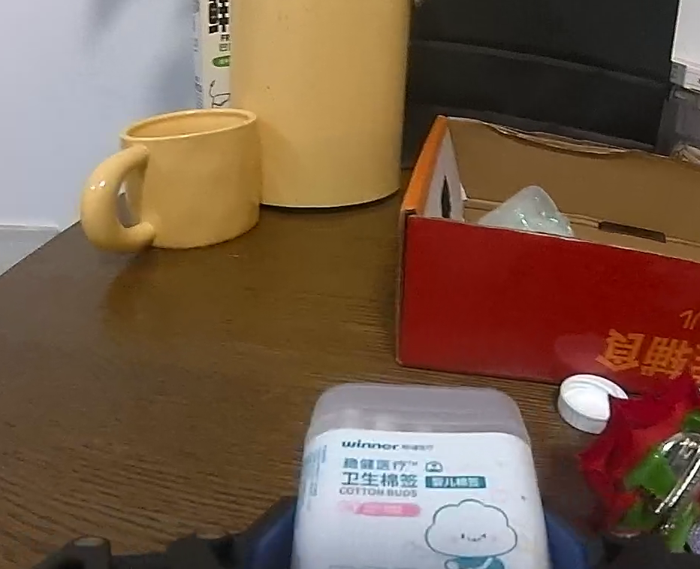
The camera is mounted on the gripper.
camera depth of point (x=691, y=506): 13.8 cm
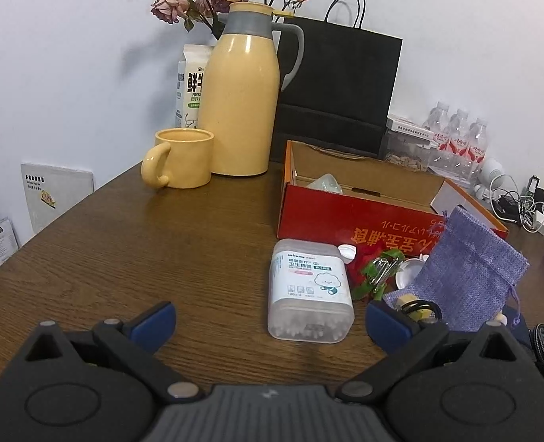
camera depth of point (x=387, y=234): 33.8 cm
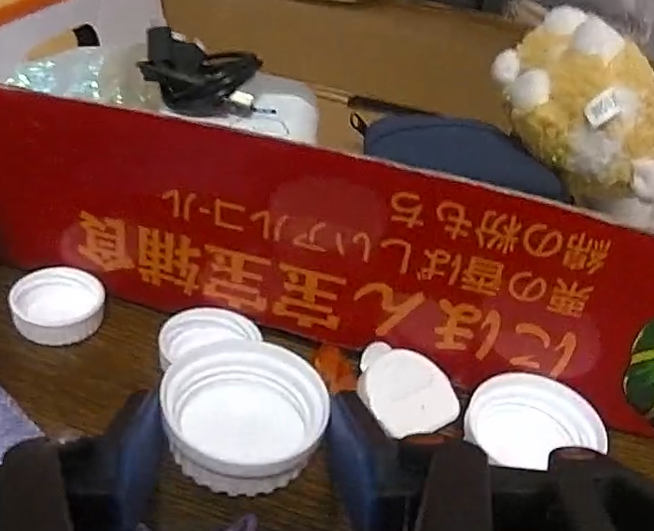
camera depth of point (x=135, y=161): 18.9 cm
